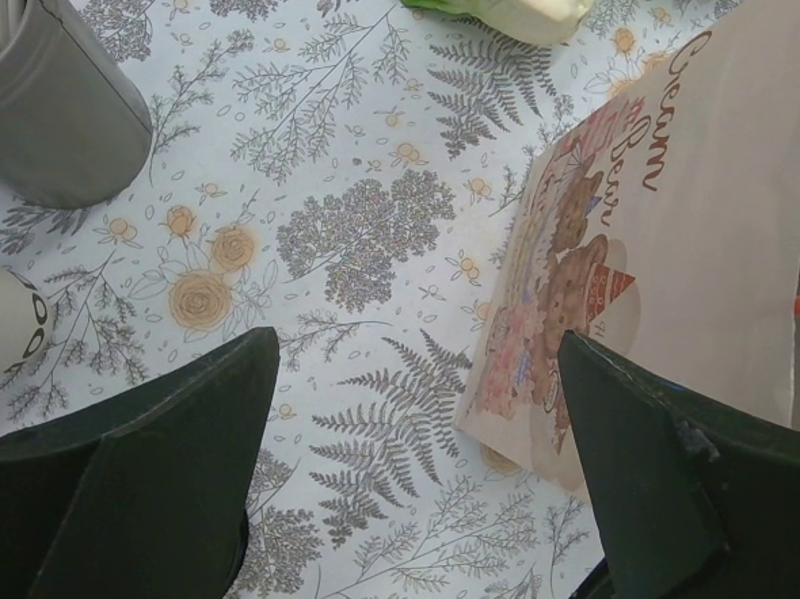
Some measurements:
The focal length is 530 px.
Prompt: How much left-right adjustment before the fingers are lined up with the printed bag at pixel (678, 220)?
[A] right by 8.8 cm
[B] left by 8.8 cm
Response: A

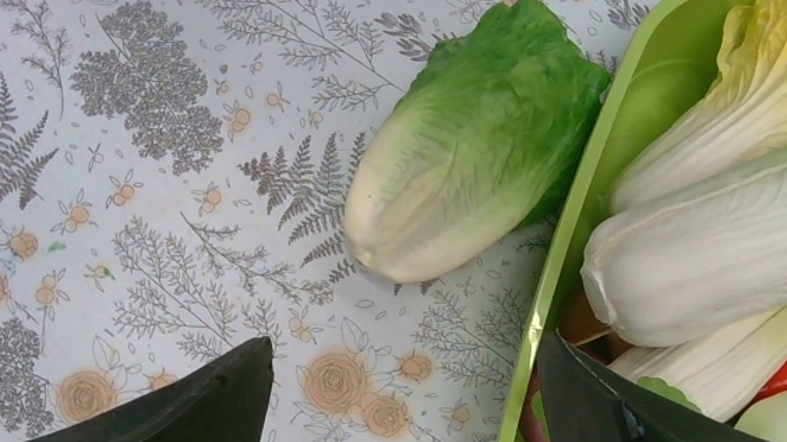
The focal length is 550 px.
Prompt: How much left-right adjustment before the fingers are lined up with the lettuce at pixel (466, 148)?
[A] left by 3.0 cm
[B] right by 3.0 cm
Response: B

